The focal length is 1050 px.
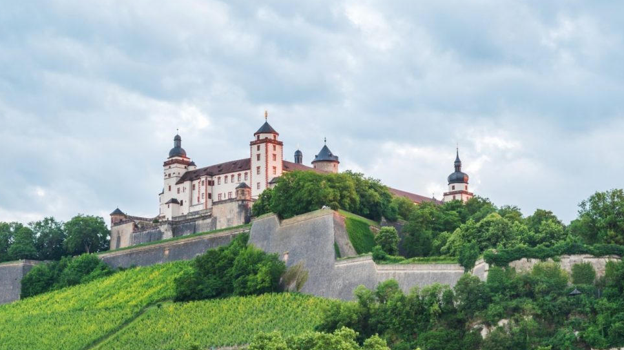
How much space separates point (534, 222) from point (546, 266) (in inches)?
352

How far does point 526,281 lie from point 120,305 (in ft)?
84.5

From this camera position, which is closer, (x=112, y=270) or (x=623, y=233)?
(x=623, y=233)

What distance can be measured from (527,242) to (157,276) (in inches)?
962

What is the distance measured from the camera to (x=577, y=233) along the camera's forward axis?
53785 millimetres

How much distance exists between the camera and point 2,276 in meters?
74.1

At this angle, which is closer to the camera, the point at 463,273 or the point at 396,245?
the point at 463,273

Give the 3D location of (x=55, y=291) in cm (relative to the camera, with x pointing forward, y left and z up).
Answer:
(6909, 1701, -771)

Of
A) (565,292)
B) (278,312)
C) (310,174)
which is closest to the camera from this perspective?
(565,292)

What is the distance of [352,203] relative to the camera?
61.7 m

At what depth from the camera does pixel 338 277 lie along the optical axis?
5385 cm

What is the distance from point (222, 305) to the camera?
5495cm

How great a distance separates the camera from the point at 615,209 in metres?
53.5

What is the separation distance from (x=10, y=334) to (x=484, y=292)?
30.1 meters

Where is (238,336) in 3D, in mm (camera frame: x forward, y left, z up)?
(49674, 3526, -7732)

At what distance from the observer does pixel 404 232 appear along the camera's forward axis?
6082 cm

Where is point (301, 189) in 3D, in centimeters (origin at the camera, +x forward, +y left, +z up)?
(6097, 62, -84)

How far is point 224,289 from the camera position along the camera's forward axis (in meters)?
57.2

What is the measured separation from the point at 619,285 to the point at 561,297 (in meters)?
2.83

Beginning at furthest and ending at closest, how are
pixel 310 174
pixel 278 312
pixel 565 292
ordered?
pixel 310 174, pixel 278 312, pixel 565 292

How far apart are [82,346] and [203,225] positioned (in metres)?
18.1

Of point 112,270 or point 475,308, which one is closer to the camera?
point 475,308

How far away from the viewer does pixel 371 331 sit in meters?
45.6
